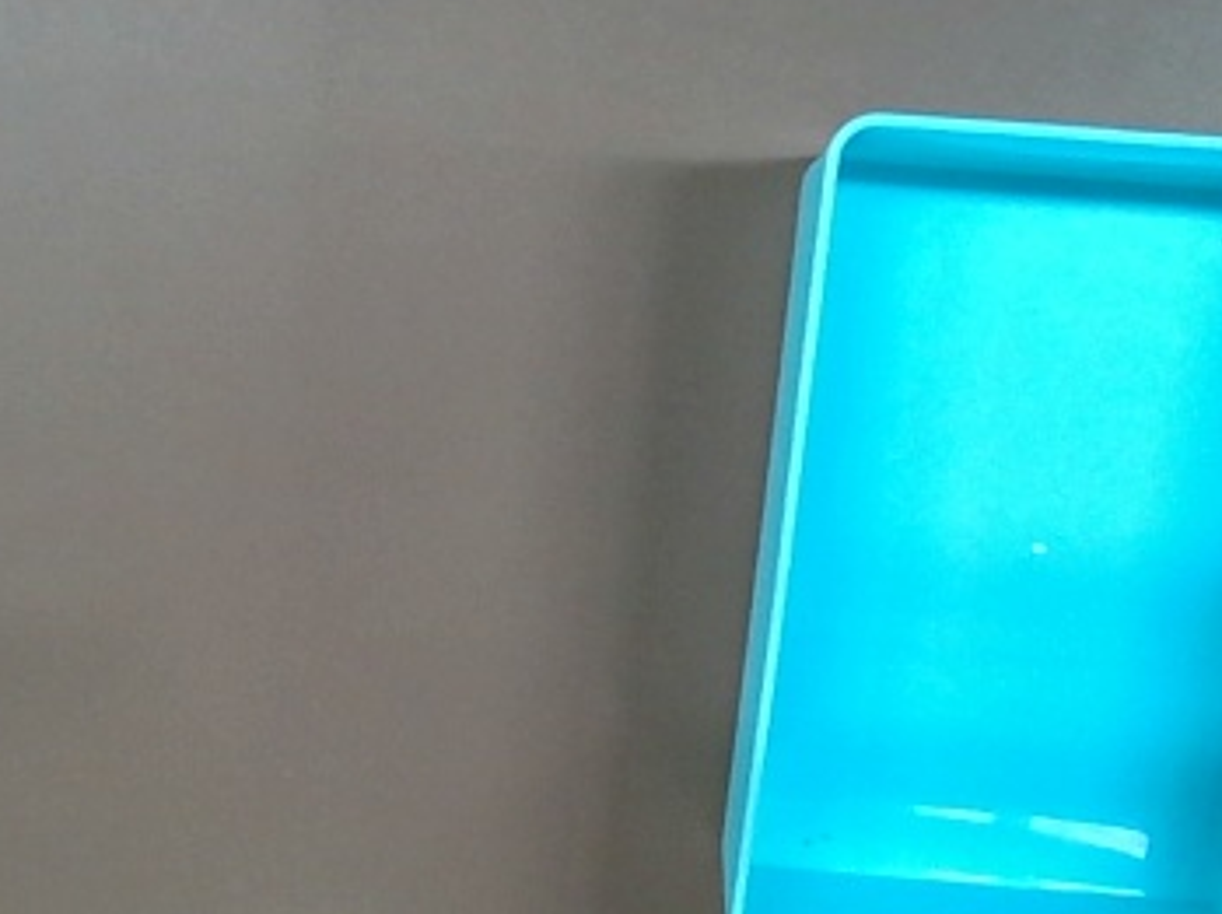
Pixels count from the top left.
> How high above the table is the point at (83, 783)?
around 0.0 cm
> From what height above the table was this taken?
around 54.5 cm
